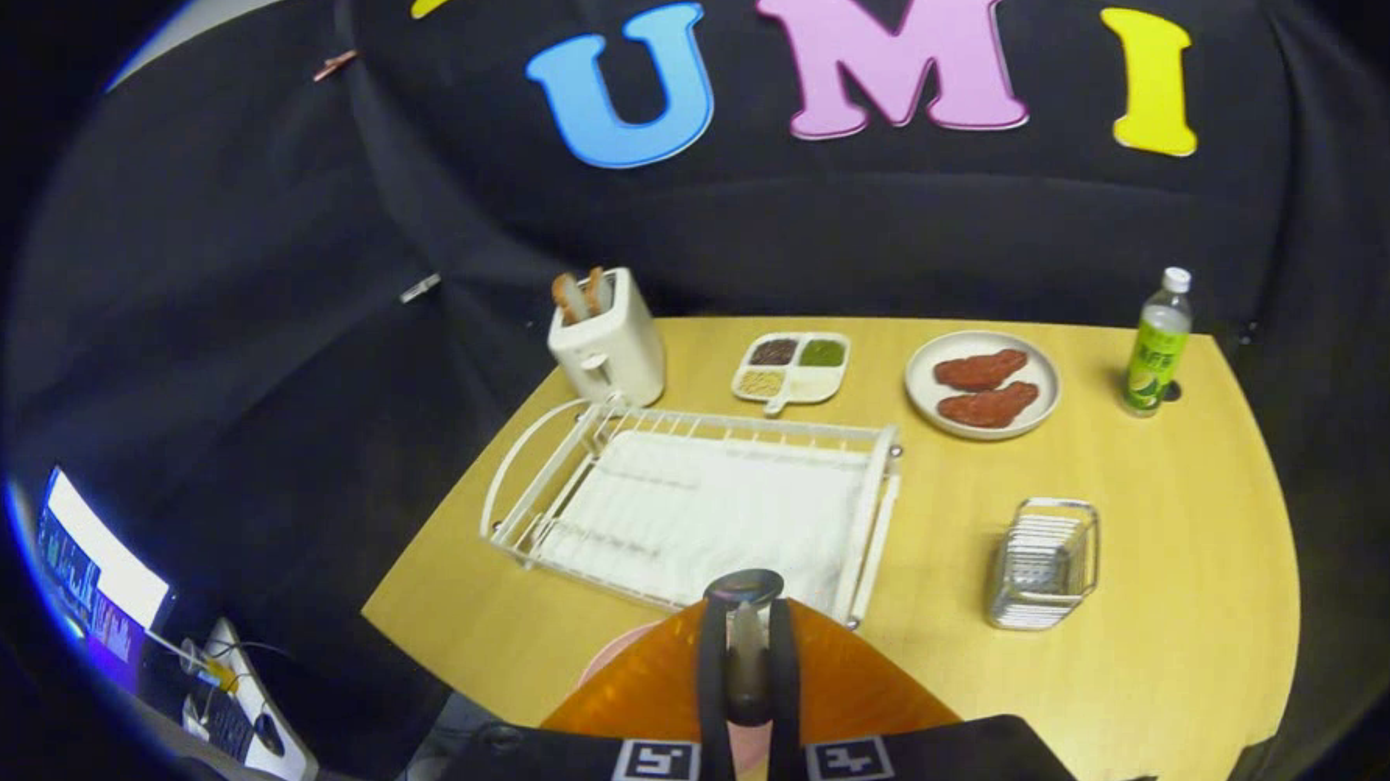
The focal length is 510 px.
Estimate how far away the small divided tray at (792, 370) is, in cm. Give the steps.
Real size ~ 16.1 cm
Edges: (734, 374), (845, 374)
Size in pixels = 845 - 734 = 111 px
Depth = focal length * real size / size in pixels = 510 * 16.1 / 111 = 74.0 cm
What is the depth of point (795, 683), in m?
0.09
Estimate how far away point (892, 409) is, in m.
0.64
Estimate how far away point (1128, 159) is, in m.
0.54
